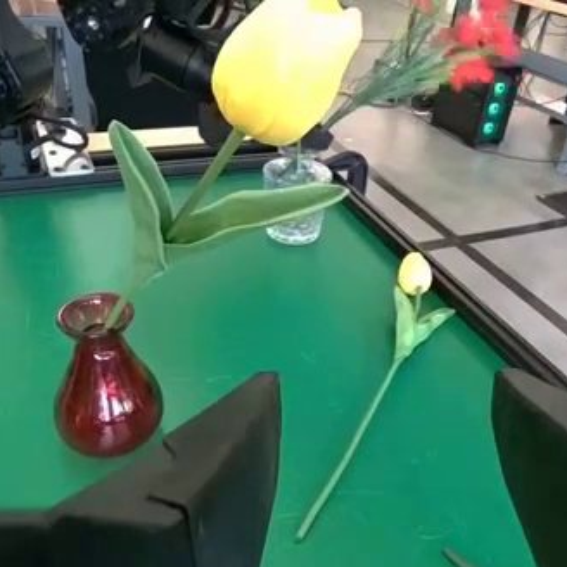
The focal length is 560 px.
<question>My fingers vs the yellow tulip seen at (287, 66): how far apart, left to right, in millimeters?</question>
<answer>21 mm to the left.</answer>
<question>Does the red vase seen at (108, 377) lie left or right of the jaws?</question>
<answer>Left.</answer>
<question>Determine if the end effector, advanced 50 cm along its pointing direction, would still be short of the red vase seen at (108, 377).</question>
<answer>No.</answer>
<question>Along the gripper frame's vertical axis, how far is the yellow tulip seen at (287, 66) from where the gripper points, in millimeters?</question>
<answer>64 mm up.</answer>
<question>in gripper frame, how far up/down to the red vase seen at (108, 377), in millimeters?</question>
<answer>105 mm down.</answer>
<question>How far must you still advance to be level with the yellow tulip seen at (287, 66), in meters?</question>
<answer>Approx. 0.074 m.</answer>
